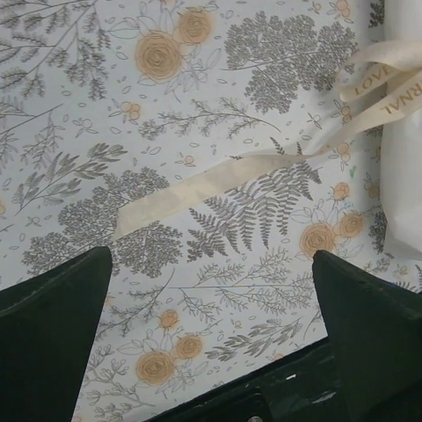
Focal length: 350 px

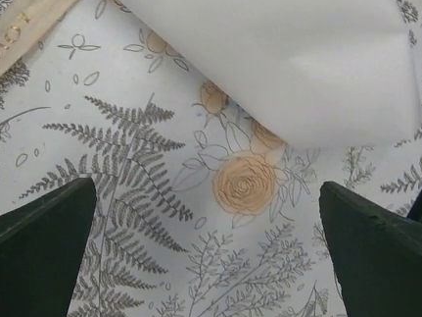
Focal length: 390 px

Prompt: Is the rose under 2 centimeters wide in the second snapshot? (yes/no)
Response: no

